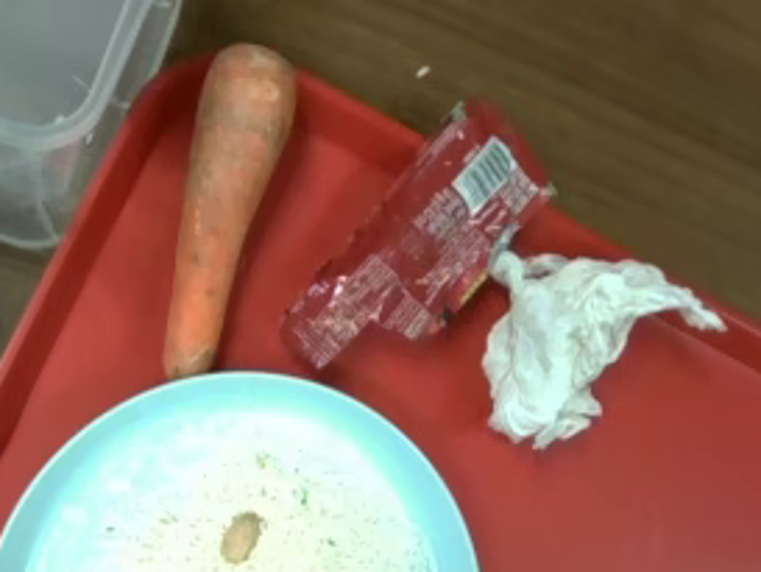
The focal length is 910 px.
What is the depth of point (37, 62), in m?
0.35
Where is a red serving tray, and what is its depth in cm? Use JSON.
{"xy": [715, 525], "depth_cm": 40.5}
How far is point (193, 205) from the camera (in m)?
0.34
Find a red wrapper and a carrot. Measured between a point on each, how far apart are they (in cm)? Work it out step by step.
Red wrapper: at (405, 272), depth ≈ 35.4 cm
Carrot: at (243, 104), depth ≈ 33.0 cm
Offset in the image plane ≈ 8.5 cm
Depth offset = 35.4 − 33.0 = 2.4 cm
Total distance = √(offset in the image plane² + depth offset²) = √(8.5² + 2.4²) = 8.8 cm
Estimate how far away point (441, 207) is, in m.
0.36
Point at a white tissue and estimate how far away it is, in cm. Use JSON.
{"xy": [578, 299], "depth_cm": 36.6}
